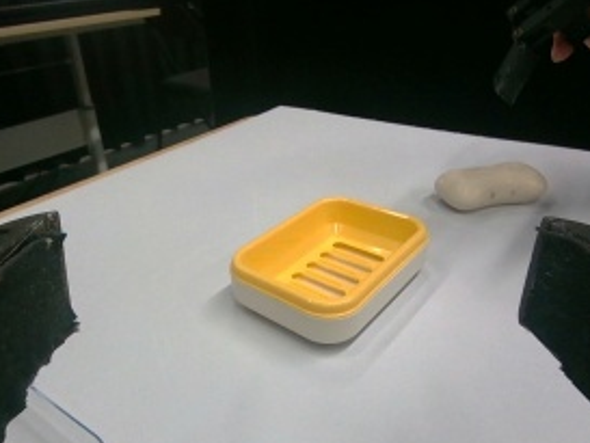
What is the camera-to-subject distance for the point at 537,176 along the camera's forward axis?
437 mm

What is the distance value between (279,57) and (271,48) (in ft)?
0.146

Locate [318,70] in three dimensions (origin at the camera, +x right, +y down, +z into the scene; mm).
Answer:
(55, -364, 1135)

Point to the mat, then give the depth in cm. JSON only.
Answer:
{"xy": [465, 279], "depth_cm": 34.9}

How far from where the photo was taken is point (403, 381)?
0.266 m

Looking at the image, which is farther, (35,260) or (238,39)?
(238,39)

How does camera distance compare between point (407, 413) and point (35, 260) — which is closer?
point (35, 260)

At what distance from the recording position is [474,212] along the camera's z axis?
1.441 feet

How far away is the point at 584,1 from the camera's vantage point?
1.089 feet

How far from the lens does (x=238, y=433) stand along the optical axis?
23.6 centimetres

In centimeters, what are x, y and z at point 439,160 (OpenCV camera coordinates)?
(16.3, -6.9, 55.0)

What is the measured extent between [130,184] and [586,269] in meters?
0.502

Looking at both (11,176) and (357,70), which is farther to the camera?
(11,176)

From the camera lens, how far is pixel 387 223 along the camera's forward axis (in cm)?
36.2

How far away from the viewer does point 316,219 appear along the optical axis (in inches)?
14.79

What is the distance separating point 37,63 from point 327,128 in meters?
1.757

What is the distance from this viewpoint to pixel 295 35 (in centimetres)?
117.9

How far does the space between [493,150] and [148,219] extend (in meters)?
0.406
